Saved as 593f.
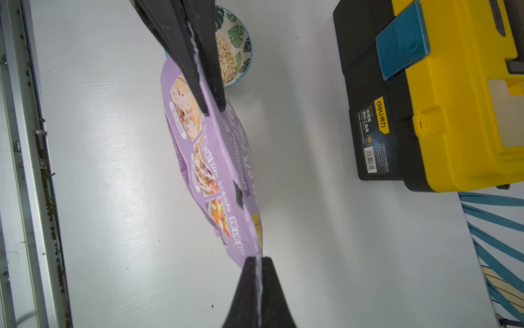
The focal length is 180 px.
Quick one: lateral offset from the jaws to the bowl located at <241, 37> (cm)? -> 2.8 cm to the left
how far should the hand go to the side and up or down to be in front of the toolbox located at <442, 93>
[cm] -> 20.3 cm to the right; 5.9 cm up
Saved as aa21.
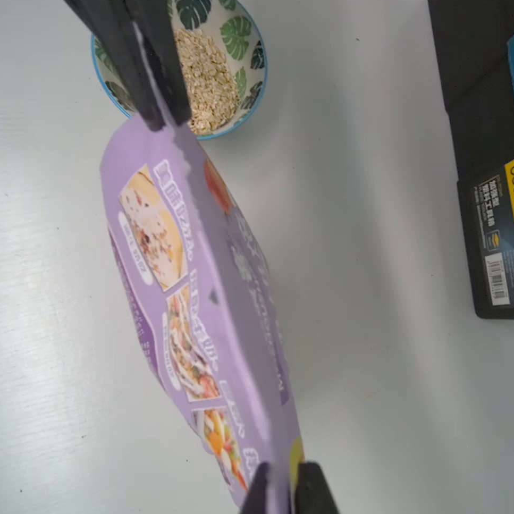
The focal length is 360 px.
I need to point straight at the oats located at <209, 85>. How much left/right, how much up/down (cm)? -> 6.4 cm to the left; 8.8 cm up
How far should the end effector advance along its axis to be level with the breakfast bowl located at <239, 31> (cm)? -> 26.6 cm
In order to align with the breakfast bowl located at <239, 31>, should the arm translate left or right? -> Left
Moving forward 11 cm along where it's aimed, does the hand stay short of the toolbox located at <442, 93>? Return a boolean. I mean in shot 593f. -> True
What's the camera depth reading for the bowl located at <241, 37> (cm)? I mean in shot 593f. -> 27.8 cm
